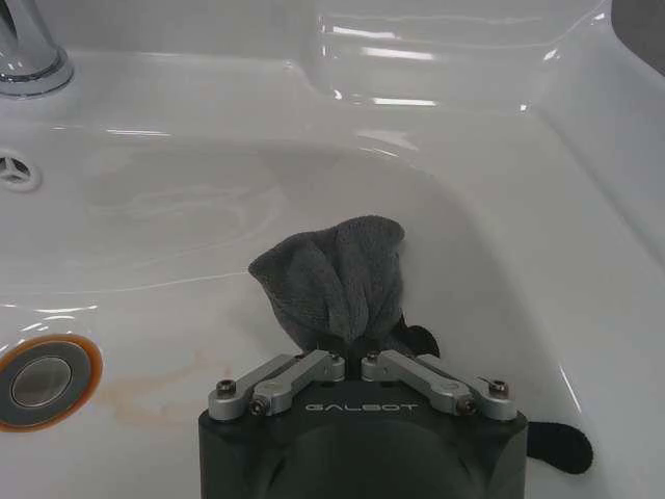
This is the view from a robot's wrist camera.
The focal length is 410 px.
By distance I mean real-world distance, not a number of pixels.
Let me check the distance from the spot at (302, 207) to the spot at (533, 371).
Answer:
0.155 meters
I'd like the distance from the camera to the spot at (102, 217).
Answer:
0.258 meters
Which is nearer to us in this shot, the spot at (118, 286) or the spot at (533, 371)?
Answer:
the spot at (533, 371)
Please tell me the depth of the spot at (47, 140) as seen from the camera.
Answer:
0.231 meters
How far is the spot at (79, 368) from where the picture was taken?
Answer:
0.266 meters
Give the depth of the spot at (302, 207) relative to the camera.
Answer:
0.254 meters
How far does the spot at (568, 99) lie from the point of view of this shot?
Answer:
0.278 meters
